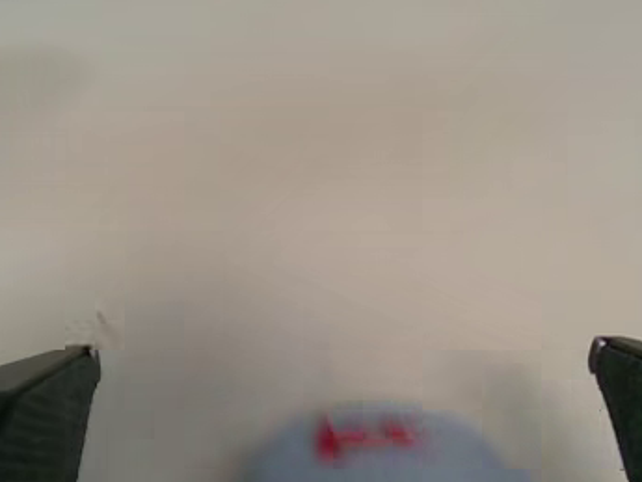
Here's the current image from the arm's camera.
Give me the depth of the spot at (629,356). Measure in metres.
Maybe 0.095 metres.
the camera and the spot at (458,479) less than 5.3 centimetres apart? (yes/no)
no
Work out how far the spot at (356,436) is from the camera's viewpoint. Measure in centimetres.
Its depth is about 11.1 centimetres.
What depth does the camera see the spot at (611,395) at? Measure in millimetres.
I'd say 97 millimetres.
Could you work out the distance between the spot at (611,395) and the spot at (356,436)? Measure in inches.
I get 1.5 inches.
